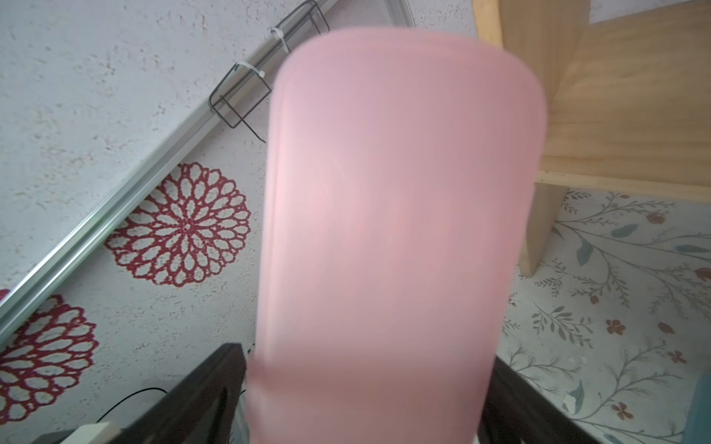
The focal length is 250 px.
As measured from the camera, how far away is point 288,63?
0.07 m

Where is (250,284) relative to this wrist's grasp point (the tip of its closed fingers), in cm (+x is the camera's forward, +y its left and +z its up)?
(43.6, 21.9, -8.3)

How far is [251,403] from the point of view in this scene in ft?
0.29

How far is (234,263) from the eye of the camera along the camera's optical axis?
49.9 centimetres

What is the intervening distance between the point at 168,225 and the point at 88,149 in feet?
0.44

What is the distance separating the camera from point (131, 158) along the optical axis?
0.36m

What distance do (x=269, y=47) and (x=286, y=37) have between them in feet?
0.11

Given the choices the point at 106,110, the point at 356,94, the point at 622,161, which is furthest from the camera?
the point at 106,110

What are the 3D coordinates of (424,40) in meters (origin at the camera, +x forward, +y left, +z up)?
(0.060, -0.017, 0.040)

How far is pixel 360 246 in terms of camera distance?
7.0 centimetres

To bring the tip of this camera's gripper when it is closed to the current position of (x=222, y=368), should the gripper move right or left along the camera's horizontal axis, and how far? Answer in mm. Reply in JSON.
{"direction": "left", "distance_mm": 44}

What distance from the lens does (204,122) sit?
1.247 feet

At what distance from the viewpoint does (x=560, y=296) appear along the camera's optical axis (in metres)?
0.33

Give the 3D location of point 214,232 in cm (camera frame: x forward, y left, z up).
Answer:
(46.1, 25.5, -2.6)

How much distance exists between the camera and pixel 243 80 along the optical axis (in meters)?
0.39

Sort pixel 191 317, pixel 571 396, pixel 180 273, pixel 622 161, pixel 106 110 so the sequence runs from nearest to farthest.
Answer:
pixel 622 161
pixel 571 396
pixel 106 110
pixel 180 273
pixel 191 317

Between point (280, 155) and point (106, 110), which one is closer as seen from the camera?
point (280, 155)

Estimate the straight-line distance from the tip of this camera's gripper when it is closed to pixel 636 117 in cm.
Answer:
27.0

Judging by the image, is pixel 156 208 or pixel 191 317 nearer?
pixel 156 208

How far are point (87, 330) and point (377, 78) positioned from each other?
562 mm

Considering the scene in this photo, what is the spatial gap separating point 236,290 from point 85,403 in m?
0.27

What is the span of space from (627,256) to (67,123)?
2.392 ft

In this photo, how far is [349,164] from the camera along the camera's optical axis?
6.5 centimetres

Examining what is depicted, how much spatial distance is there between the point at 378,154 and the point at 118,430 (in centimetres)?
19.4

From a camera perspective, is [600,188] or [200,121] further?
[200,121]

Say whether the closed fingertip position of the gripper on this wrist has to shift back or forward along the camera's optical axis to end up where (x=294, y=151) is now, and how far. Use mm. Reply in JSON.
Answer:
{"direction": "back", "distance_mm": 28}

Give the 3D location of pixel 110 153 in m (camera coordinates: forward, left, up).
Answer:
(0.345, 0.337, 0.083)
